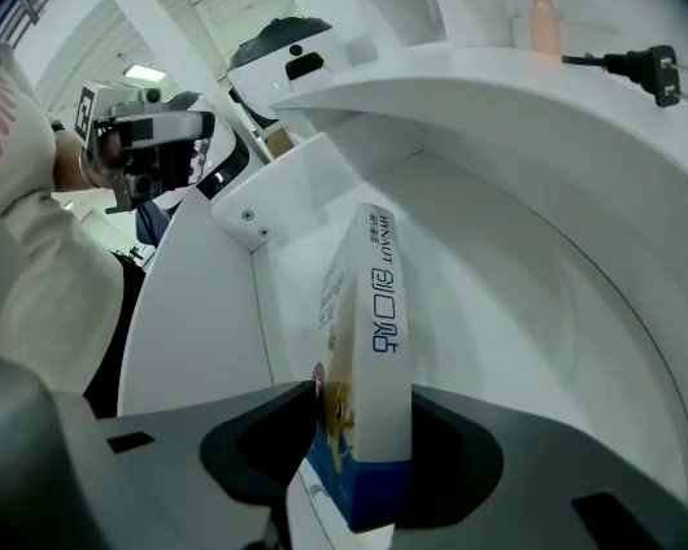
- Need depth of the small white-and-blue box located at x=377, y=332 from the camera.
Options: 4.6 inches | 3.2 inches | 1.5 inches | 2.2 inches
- 3.2 inches
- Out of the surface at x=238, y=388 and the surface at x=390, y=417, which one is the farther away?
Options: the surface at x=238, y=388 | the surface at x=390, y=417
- the surface at x=238, y=388
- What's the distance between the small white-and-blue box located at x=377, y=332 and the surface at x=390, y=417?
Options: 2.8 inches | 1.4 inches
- 1.4 inches
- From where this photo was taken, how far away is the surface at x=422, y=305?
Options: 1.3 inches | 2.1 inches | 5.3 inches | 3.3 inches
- 5.3 inches
